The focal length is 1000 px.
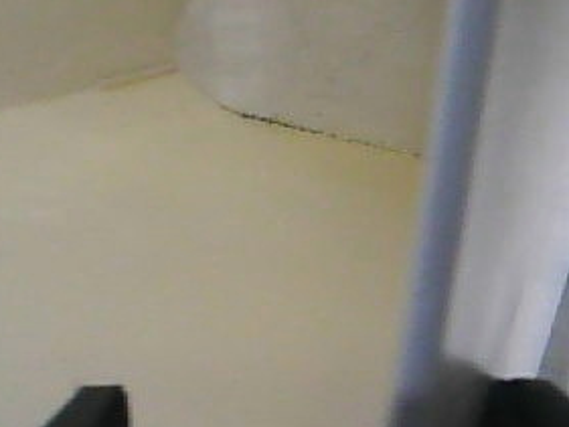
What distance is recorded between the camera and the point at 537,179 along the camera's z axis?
5.55 inches

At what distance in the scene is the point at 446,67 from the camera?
0.08 metres

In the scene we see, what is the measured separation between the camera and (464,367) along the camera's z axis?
0.342 feet

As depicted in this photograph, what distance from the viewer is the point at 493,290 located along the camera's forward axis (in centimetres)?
11.9

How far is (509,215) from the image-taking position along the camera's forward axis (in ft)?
0.38

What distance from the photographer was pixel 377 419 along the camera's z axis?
0.23 m

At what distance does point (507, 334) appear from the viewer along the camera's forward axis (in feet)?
0.48
